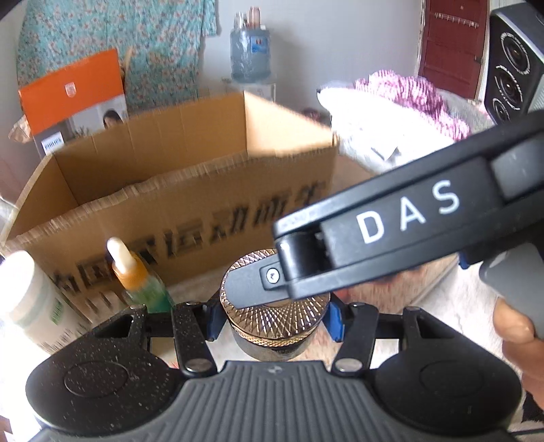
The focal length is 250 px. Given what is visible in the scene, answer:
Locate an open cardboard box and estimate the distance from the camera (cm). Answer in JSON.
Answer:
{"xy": [190, 217], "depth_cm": 19.0}

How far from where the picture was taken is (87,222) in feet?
0.471

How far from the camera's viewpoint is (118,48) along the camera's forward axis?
104.2cm

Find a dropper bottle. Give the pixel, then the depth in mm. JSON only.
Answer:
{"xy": [136, 275], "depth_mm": 149}

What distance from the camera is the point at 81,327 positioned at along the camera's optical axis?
14.9 cm

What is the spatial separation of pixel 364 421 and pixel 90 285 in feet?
0.735

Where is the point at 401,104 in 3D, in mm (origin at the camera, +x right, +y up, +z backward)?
(291, 293, -472)

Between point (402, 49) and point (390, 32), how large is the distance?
27.9 centimetres

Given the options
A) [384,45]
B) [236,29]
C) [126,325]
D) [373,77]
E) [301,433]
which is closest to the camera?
[301,433]

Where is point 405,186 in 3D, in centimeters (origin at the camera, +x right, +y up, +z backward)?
(2.9, 1.0, -5.0)

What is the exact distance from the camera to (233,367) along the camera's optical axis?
60 mm

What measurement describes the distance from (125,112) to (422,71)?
9.972ft

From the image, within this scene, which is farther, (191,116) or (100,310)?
(191,116)

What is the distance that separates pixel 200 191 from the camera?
18.0 centimetres

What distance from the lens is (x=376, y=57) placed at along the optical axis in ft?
6.293

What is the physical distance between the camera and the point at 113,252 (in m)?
0.135

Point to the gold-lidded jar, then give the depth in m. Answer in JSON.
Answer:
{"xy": [275, 316], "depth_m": 0.111}

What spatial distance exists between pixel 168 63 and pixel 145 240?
1.687 metres

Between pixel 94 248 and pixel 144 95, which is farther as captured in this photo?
pixel 144 95

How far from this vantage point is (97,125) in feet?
2.624
